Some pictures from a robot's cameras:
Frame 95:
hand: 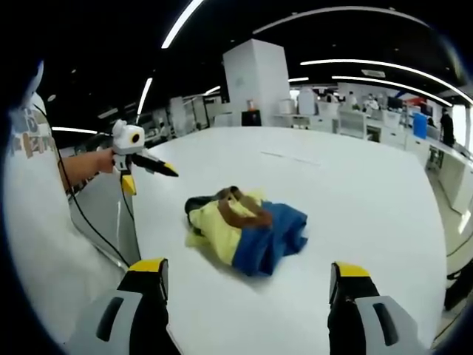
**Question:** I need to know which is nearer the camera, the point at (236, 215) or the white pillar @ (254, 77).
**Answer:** the point at (236, 215)

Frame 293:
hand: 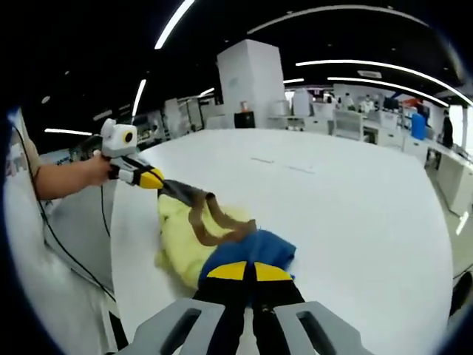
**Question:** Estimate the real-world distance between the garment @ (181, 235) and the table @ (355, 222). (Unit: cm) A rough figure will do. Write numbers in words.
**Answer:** twenty-nine centimetres

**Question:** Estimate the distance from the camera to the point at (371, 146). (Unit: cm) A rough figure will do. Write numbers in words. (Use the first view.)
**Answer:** sixty-two centimetres

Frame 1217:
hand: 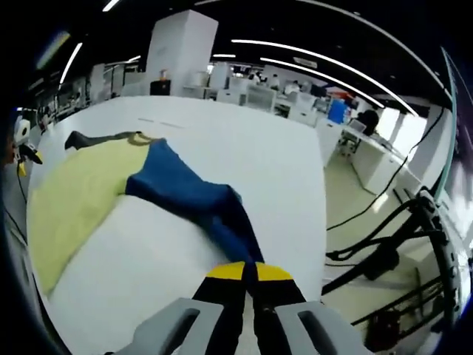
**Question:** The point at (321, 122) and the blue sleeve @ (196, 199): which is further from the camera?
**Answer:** the point at (321, 122)

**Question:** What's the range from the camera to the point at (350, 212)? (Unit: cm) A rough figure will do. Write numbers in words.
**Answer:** one hundred forty-eight centimetres

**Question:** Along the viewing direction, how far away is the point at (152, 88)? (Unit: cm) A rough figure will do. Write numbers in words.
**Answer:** two hundred three centimetres

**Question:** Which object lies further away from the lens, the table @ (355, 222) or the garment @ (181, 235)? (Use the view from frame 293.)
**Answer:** the table

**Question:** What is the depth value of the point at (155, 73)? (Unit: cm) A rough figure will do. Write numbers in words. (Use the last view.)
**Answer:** two hundred twenty-six centimetres

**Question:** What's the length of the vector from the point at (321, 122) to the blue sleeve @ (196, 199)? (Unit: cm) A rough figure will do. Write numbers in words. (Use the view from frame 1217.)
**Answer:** two hundred twelve centimetres

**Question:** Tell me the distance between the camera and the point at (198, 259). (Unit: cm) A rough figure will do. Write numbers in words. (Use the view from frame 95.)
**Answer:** twenty-four centimetres

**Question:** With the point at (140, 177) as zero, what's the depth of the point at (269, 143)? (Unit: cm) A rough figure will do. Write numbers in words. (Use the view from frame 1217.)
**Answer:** twenty-four centimetres

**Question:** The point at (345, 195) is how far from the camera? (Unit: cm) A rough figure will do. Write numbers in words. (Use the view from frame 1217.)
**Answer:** one hundred seventy-one centimetres

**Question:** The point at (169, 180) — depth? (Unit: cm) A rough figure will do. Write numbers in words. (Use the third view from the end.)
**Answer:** fifty-nine centimetres

